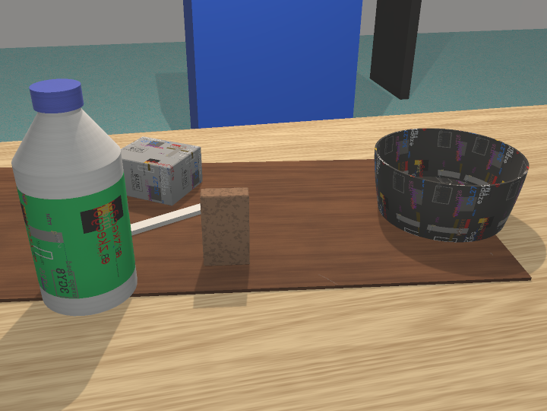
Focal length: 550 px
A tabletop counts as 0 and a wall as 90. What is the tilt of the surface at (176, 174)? 90°
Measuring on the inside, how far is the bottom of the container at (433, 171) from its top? 5 cm
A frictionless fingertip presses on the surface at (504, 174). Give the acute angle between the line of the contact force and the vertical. 81°
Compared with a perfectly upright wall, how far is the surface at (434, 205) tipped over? 8°
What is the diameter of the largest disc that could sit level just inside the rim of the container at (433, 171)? 13 cm
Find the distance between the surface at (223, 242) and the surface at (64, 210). 13 cm
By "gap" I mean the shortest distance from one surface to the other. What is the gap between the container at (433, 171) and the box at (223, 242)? 13 cm
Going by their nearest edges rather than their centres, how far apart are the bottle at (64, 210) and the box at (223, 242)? 5 cm
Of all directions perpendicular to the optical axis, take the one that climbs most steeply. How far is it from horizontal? 62°
